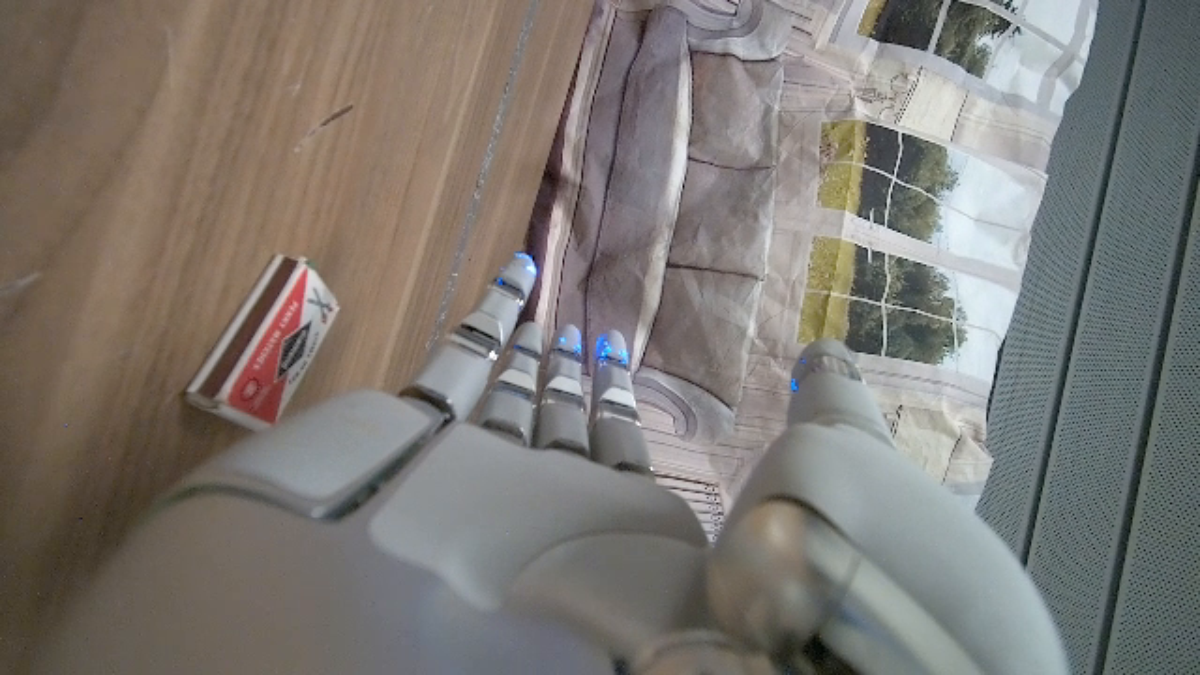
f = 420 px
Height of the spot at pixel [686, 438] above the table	32.2 cm
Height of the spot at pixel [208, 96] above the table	0.0 cm
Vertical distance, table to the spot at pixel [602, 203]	9.6 cm
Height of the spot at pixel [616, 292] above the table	15.5 cm
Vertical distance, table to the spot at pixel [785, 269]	38.3 cm
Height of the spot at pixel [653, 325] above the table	22.6 cm
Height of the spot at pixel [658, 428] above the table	26.9 cm
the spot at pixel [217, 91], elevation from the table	0.0 cm
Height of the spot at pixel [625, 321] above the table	18.1 cm
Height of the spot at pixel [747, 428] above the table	40.9 cm
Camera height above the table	11.7 cm
